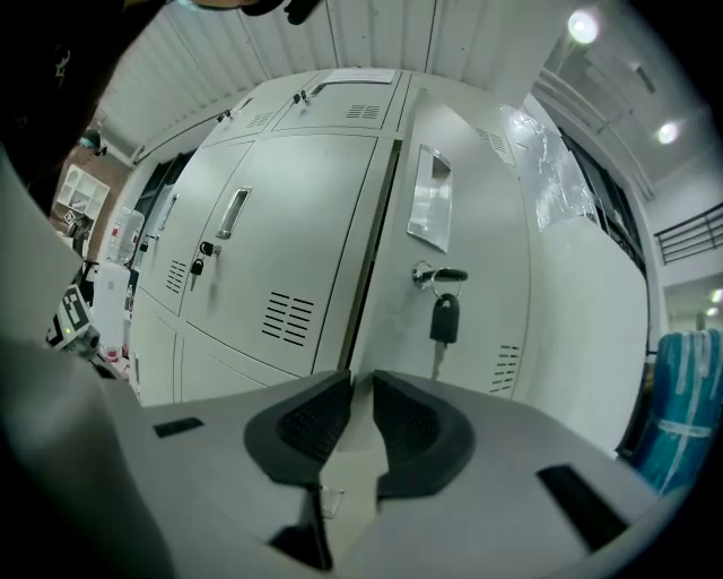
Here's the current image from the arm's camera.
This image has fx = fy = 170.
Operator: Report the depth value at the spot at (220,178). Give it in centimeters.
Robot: 27.4 cm.
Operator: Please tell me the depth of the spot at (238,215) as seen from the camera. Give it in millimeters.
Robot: 249 mm.
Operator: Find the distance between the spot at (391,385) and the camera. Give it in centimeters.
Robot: 8.3 cm.
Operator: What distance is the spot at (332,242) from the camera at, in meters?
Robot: 0.227 m.
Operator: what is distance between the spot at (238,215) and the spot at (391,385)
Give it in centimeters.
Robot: 33.7 cm.
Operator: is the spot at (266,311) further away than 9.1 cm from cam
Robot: Yes.
